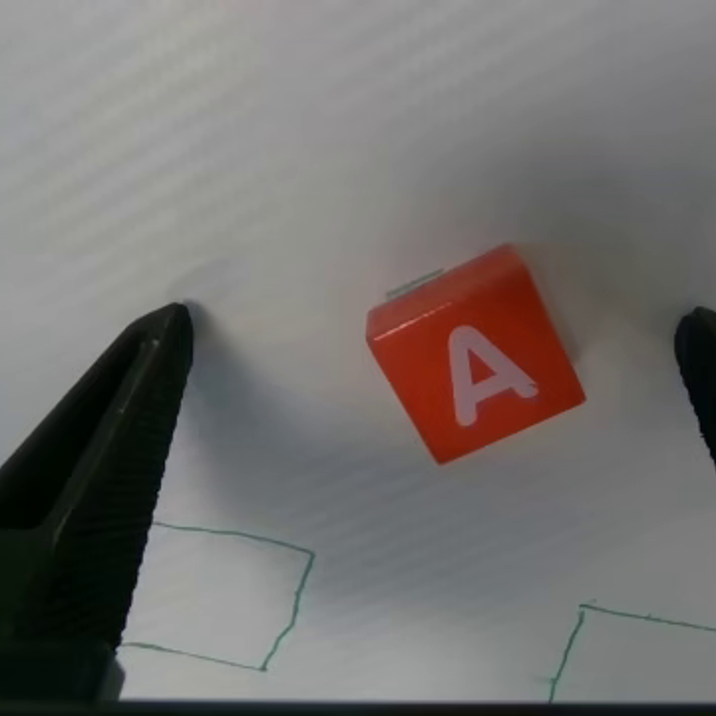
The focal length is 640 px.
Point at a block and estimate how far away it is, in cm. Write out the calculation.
Pixel: (462, 337)
Edges: (435, 279), (508, 434)
Size in the image = sqrt((508 - 435)^2 + (434 - 279)^2) = 171 px
Real size: about 3.1 cm
Distance = focal length * real size / size in the image = 640 * 3.1 / 171 = 11.6 cm
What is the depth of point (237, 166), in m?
0.11
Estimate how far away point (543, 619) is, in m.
0.15
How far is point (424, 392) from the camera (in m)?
0.11
